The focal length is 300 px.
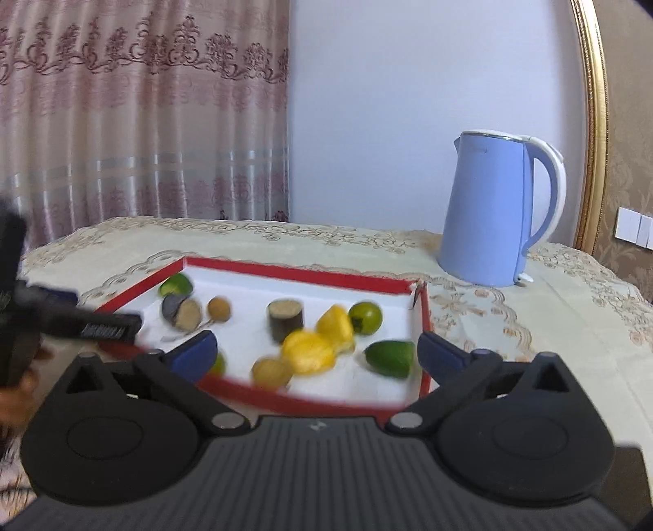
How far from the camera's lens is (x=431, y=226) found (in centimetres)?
112.0

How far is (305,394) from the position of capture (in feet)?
0.725

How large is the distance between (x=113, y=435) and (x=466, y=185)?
1.567 ft

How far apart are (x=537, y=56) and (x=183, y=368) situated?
116.4cm

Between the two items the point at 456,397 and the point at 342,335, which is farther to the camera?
the point at 342,335

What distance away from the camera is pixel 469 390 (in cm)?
6.4

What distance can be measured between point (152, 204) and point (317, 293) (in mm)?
934

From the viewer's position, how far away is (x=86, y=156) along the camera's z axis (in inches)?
30.20

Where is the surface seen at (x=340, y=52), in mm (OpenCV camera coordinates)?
(98, -889, 1096)

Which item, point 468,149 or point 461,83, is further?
point 461,83

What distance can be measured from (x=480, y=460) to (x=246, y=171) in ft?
4.509

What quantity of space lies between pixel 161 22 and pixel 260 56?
0.502 m

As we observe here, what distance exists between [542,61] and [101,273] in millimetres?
1294

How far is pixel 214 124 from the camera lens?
108.9 centimetres

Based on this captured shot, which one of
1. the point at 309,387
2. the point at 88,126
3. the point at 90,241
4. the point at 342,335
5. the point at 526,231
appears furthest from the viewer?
the point at 88,126

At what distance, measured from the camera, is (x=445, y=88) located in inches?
35.80

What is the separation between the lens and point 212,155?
111.6cm

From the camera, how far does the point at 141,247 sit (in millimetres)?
534

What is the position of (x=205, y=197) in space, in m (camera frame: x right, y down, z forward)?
(-0.443, -0.242, 1.135)

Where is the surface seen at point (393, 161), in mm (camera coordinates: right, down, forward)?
(298, -383, 1134)

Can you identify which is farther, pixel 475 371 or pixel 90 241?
pixel 90 241

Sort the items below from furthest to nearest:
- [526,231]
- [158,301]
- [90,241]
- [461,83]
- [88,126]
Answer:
[461,83] > [88,126] > [90,241] > [526,231] > [158,301]

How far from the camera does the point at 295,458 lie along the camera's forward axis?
4.7 cm
